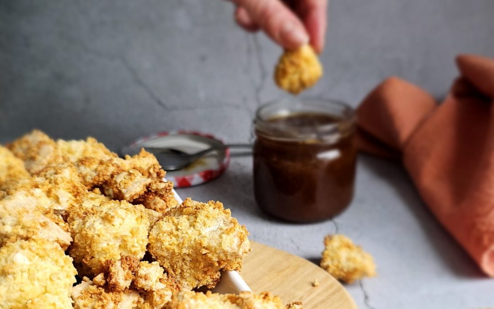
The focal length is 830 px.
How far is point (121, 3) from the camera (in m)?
0.817
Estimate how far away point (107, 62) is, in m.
0.782
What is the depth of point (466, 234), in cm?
79.0
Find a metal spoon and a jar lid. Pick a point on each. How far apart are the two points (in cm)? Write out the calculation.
Metal spoon: at (185, 158), depth: about 55.8 cm
Jar lid: at (189, 147), depth: about 56.9 cm
Gap across the image: about 0.8 cm
Depth gap = 56.9 - 55.8 = 1.1 cm
Total distance = sqrt(gap across the image^2 + depth gap^2) = sqrt(0.8^2 + 1.1^2) = 1.4 cm
